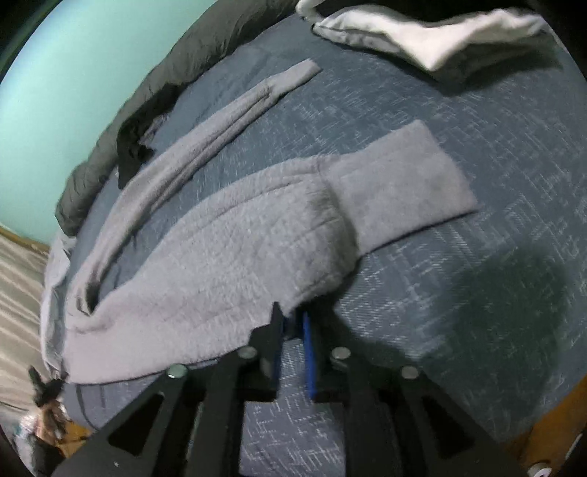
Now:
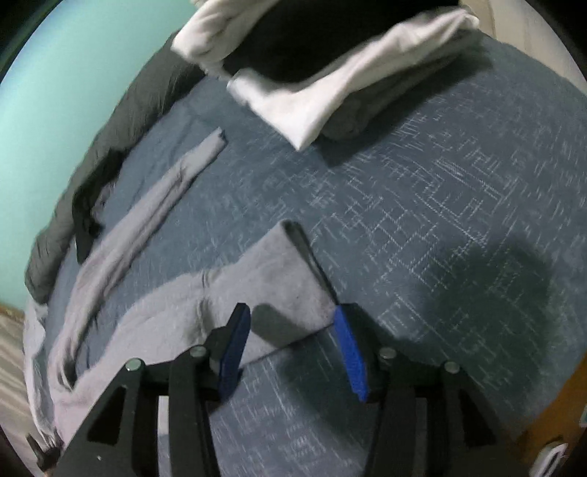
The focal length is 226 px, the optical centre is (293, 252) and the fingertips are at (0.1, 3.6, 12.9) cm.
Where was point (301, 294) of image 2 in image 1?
[443, 176]
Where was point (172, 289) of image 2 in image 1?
[267, 176]
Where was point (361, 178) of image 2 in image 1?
[475, 108]
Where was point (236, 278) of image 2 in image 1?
[366, 159]
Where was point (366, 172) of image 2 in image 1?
[478, 105]
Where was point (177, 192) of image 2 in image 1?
[261, 106]
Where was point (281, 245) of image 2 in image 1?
[421, 135]
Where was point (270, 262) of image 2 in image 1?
[410, 147]
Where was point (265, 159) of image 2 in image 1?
[372, 82]
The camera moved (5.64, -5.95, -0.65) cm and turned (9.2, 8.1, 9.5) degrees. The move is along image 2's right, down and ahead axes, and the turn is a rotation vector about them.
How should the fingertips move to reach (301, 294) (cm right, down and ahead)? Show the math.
In image 1: (443, 176)
Lens distortion: too large to triangulate
Depth by eye ≈ 12.7 cm
Right of the camera = (x - centre x) × depth / focal length = (301 - 293) × 12.7 / 226 = 0.4 cm
Down from the camera = (y - centre y) × depth / focal length = (294 - 252) × 12.7 / 226 = 2.4 cm
From the fingertips = (right, down, depth) - fingertips = (0.4, 2.4, 12.7) - (0.1, 3.6, 12.9) = (0.3, -1.2, -0.2) cm
Between the fingers? maybe
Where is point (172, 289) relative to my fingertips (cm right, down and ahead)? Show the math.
In image 1: (267, 176)
Lens distortion: too large to triangulate
Depth by eye ≈ 19.0 cm
Right of the camera ≈ -11.5 cm
Down from the camera ≈ 3.6 cm
From the fingertips = (right, down, depth) - fingertips = (-11.5, 3.6, 19.0) - (0.1, 3.6, 12.9) = (-11.6, 0.0, 6.1) cm
Between the fingers? no
